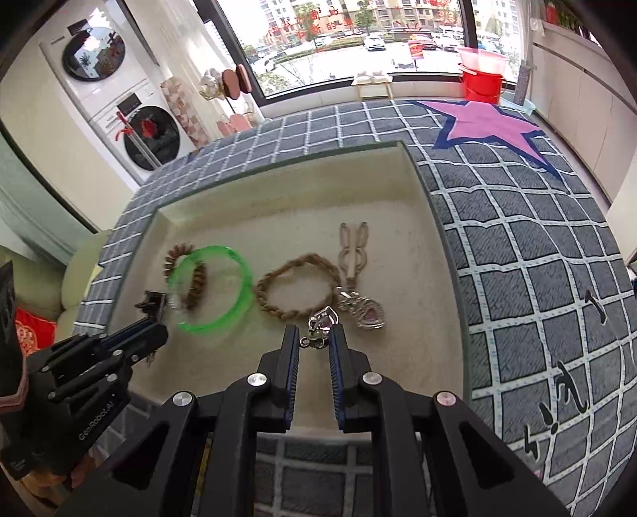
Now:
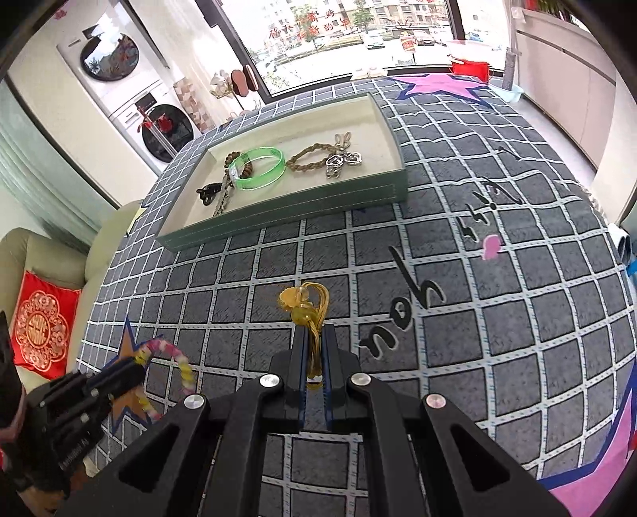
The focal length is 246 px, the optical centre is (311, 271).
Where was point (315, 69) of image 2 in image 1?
[314, 70]
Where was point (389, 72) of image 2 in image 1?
[394, 79]
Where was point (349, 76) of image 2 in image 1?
[351, 80]
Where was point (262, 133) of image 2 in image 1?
[230, 195]
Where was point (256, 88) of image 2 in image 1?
[249, 90]
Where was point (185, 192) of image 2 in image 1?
[128, 289]
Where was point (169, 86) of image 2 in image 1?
[157, 86]
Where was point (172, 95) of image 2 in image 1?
[160, 95]
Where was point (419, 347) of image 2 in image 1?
out of view
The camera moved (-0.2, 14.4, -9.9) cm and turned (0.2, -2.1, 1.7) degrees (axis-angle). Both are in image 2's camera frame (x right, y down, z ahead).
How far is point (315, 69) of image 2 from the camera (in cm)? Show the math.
Match in image 1: (314, 70)
Lens distortion: too large to triangulate
Estimated depth ≈ 151.8 cm
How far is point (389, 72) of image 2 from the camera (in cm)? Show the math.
Match in image 1: (394, 79)
Lens distortion: too large to triangulate
Estimated depth ≈ 137.4 cm
